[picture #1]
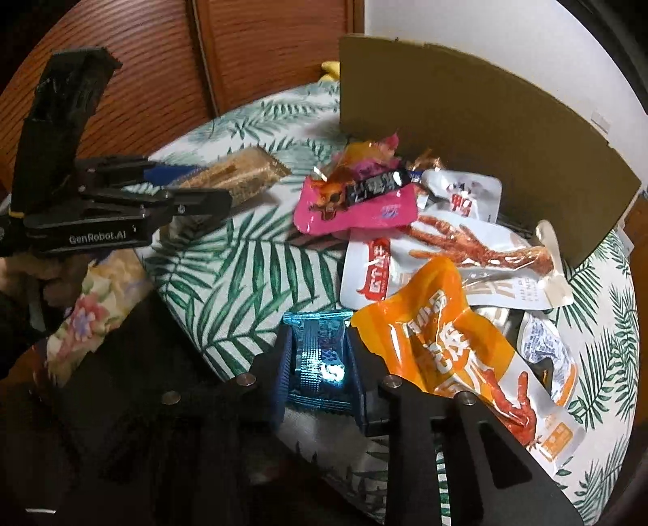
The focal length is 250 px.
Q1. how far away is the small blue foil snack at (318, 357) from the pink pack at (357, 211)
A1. About 0.093 metres.

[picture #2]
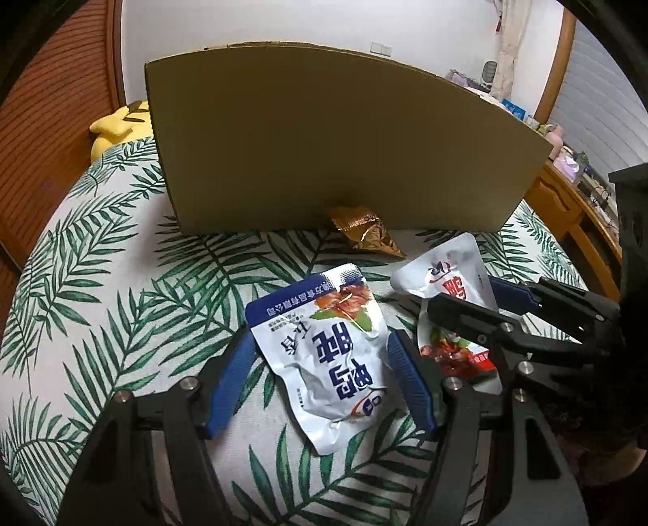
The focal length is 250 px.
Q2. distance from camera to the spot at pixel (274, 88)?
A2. About 0.093 metres.

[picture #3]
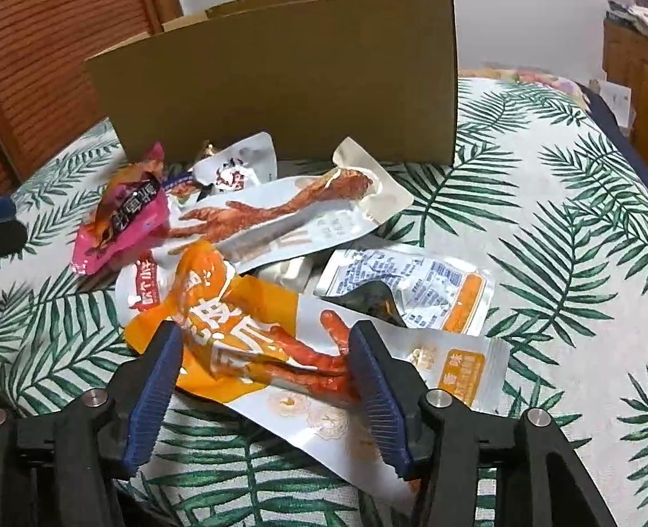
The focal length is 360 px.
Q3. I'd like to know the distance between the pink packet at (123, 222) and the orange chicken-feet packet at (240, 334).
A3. About 0.125 metres.

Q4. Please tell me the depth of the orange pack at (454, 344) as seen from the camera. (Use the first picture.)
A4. About 0.106 metres.

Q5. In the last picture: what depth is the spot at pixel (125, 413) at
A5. About 0.070 metres.

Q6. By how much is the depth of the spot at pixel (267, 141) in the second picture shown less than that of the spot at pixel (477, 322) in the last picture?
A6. 0.035 metres.

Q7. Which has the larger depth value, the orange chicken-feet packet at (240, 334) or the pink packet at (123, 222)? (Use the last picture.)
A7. The pink packet.

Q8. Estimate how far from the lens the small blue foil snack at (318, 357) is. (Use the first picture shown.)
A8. About 0.111 metres.

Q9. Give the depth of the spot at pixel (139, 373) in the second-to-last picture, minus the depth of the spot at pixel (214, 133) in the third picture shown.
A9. -0.174 metres.

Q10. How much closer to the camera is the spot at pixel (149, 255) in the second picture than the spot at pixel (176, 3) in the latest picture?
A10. 1.493 metres.

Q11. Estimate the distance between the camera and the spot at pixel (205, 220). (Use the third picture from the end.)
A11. About 0.186 metres.

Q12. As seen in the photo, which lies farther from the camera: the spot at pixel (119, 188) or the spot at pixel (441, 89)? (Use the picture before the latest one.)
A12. The spot at pixel (119, 188).

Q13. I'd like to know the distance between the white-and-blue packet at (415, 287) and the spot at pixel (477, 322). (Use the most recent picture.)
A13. About 0.034 metres.

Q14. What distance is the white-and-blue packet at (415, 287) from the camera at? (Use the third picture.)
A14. About 0.156 metres.

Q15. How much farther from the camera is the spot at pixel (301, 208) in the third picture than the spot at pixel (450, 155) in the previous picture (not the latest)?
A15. 0.056 metres.

